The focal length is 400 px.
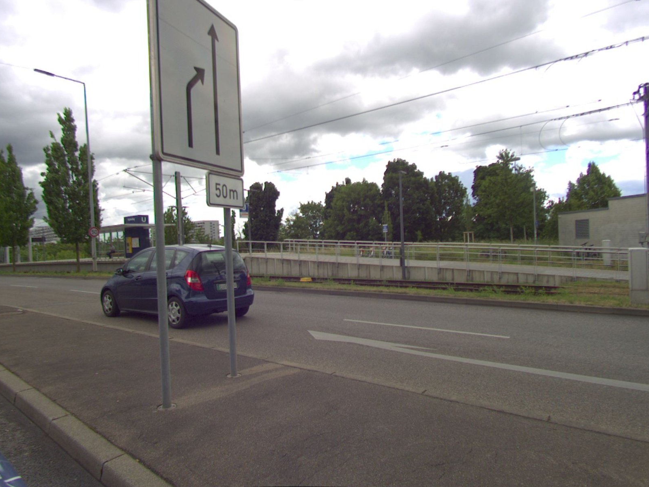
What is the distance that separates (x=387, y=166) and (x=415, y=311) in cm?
3872

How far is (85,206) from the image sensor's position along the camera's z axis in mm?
24833

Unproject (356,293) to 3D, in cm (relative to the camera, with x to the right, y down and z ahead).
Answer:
(92, 140, 1175)

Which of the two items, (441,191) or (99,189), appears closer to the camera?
(99,189)

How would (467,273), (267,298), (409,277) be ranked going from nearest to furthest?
1. (267,298)
2. (467,273)
3. (409,277)

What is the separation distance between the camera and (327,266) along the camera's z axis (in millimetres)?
20589

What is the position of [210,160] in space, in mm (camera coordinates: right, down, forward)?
(-1107, -783, 3866)

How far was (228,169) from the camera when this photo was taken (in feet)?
13.5

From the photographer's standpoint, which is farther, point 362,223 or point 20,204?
point 362,223

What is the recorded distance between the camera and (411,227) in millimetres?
48023

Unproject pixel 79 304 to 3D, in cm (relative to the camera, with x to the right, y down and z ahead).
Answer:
(-716, 172, 1142)

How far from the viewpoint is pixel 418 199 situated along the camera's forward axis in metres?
43.8

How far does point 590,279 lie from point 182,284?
13.7 m

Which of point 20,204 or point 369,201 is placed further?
point 369,201

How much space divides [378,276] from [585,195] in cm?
3505

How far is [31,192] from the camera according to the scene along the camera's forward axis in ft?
105

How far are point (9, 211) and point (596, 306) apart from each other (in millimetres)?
37312

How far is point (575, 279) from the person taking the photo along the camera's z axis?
14.7 metres

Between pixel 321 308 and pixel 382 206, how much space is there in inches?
1388

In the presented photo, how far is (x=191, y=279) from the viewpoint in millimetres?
7111

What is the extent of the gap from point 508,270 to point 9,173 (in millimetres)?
35756

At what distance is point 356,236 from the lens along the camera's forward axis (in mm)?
44214

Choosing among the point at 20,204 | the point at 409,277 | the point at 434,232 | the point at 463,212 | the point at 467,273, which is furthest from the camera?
the point at 434,232
